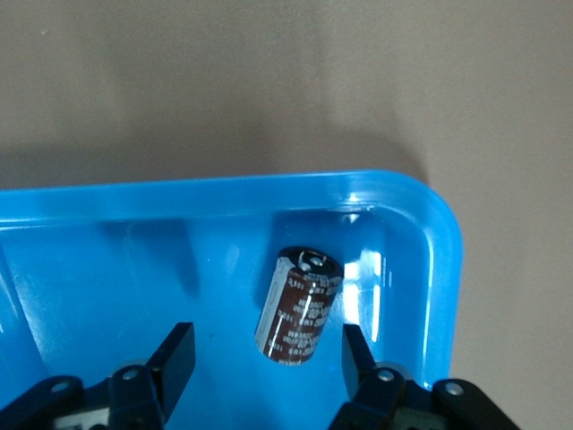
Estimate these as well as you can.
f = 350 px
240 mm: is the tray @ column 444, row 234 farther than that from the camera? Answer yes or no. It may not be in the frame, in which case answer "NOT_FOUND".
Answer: no
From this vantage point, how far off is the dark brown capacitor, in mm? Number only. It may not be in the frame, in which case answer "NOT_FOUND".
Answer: 145
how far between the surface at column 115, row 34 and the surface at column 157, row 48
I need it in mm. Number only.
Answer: 18
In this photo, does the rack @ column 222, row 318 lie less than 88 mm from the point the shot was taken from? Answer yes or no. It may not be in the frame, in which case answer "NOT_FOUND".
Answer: NOT_FOUND
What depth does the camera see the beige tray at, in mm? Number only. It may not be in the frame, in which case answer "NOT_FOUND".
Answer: NOT_FOUND
